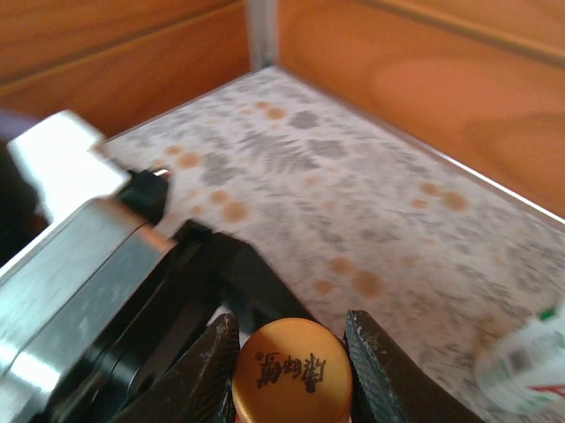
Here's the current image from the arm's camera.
Operator: Seen from the camera, which is farther off, the point at <440, 372> or the point at <297, 345>?
Robot: The point at <440, 372>.
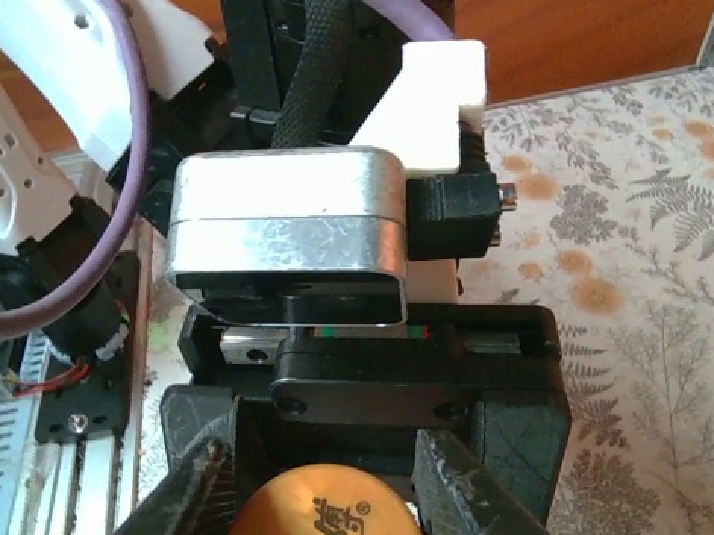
Operator: Seen from the camera, which is farther off, the point at <205, 385> or the point at <68, 526>?
Robot: The point at <68, 526>.
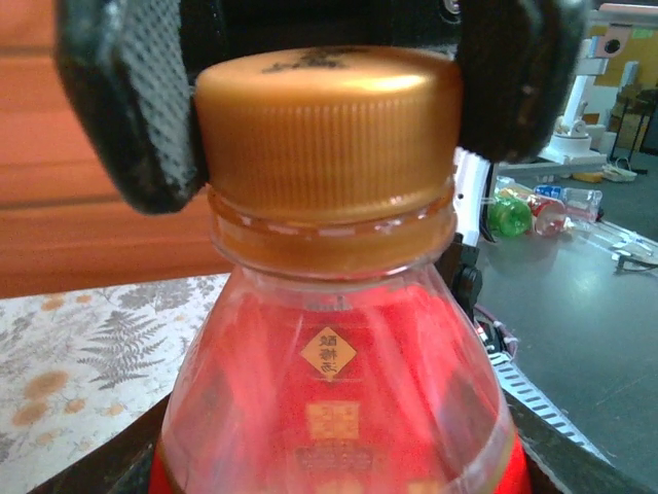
Operator: Seen from the camera, which is farther off, the point at <30, 275> or the point at <113, 382>?
Robot: The point at <30, 275>.
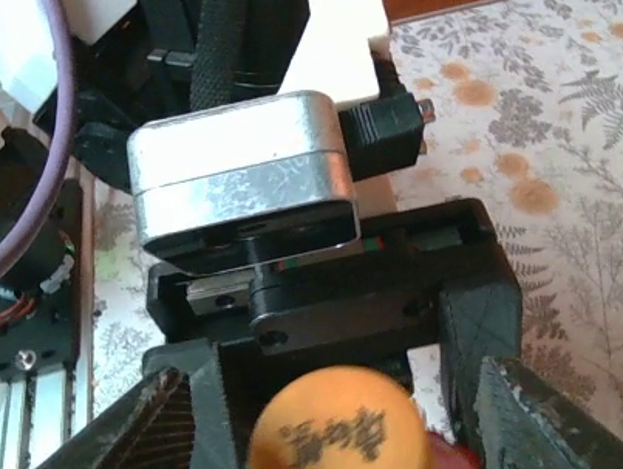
Operator: Seen from the camera, which is farther off, the point at <362, 410> or the point at <30, 341>?
Robot: The point at <30, 341>.
